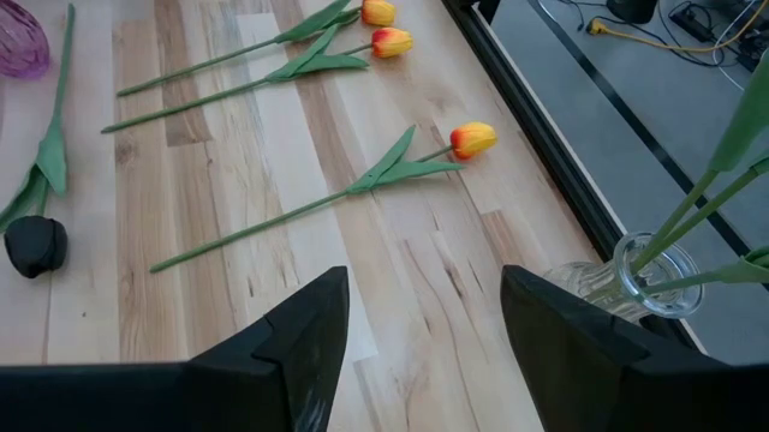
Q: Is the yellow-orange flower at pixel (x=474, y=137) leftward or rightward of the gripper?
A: right
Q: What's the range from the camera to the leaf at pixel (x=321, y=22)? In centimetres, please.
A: 45.6
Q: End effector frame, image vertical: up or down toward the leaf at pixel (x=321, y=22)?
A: up
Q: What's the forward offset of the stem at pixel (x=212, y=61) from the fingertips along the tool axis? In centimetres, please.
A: 35.3
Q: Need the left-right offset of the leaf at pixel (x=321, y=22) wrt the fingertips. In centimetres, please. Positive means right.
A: -9.2
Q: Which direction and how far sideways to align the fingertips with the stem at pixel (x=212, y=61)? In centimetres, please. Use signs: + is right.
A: -20.3
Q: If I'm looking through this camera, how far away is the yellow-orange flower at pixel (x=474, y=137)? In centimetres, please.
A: 37.8
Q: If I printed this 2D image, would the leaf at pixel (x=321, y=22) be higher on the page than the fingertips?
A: yes
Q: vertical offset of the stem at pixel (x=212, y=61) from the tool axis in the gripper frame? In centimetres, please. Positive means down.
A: -6.8
